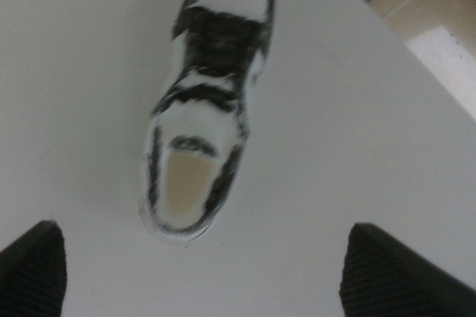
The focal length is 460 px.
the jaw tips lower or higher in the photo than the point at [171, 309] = Higher.
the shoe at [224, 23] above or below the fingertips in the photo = Above.
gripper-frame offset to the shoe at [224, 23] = Right 1.6 centimeters, up 4.4 centimeters and forward 13.3 centimeters.
